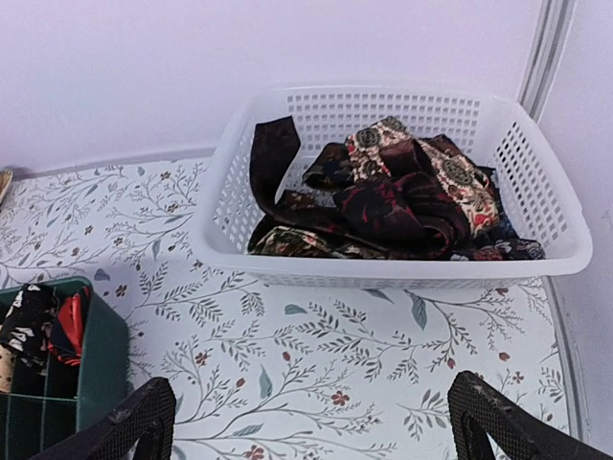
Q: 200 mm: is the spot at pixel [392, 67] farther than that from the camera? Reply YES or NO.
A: YES.
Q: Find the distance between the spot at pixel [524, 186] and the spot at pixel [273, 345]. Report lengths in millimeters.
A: 315 mm.
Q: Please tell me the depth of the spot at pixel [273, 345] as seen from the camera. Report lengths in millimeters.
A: 295 mm.
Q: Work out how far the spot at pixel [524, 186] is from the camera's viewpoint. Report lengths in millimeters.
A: 306 mm.
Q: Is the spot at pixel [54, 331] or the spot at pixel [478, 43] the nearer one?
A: The spot at pixel [54, 331].
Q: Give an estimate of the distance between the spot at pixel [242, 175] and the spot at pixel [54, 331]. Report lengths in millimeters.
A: 248 mm.
